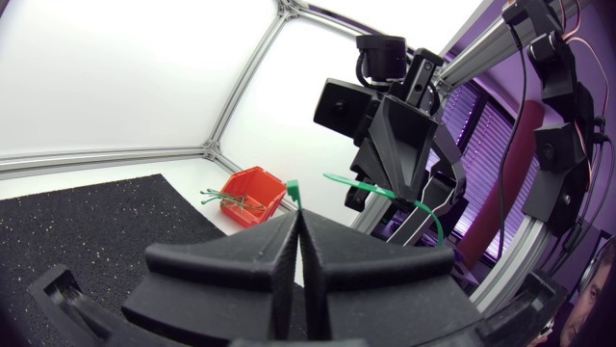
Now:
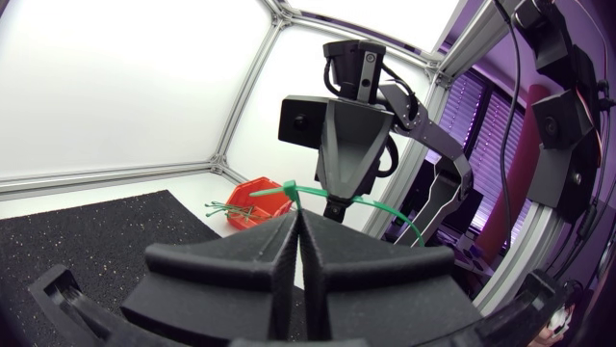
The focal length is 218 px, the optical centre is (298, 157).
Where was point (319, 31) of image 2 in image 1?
[324, 26]
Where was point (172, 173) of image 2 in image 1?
[165, 156]
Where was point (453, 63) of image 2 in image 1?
[455, 73]
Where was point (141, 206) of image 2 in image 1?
[135, 190]
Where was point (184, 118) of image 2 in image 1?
[182, 101]
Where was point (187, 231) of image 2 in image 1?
[180, 218]
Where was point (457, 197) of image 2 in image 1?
[449, 201]
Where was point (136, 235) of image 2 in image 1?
[129, 221]
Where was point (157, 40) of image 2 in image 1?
[163, 19]
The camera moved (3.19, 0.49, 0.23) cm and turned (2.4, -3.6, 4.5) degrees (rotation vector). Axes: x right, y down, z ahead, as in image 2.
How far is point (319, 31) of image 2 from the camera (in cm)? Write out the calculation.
Match in image 1: (324, 26)
Lens distortion: too large to triangulate
Depth: about 81.7 cm
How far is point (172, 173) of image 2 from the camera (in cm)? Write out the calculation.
Match in image 1: (165, 156)
Lens distortion: too large to triangulate
Depth: about 70.1 cm
